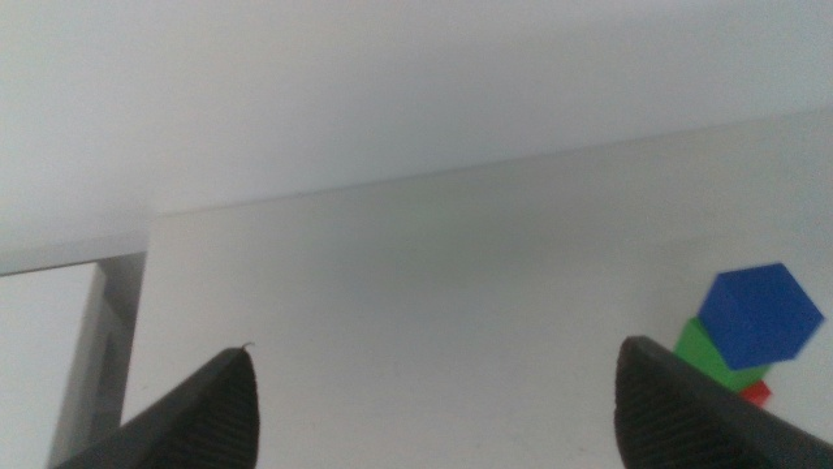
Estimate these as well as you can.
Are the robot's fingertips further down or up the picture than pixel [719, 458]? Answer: up
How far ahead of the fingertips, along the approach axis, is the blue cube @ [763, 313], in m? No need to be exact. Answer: 0.25
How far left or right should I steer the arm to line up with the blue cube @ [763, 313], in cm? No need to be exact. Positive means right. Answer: 23
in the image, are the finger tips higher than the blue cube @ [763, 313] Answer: no
